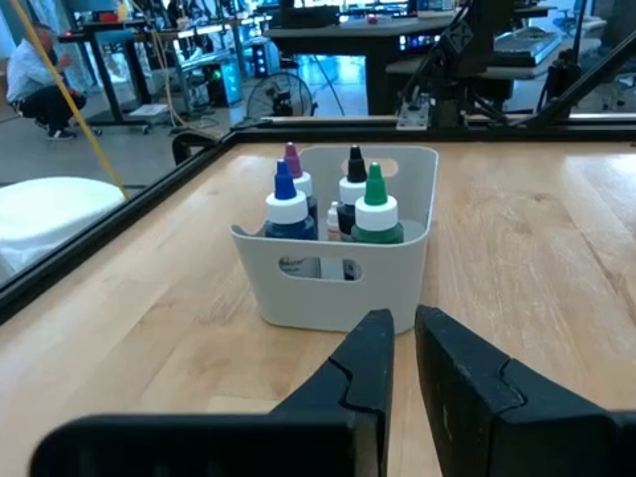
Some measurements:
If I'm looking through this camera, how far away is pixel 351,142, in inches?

about 29.0 inches

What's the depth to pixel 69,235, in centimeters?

about 110.7 centimeters

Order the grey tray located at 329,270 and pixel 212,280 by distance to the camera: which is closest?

the grey tray located at 329,270

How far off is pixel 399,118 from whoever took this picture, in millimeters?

about 736 millimeters

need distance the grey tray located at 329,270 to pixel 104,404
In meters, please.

about 0.169 meters

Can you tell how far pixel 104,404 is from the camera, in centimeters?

about 28.5 centimeters

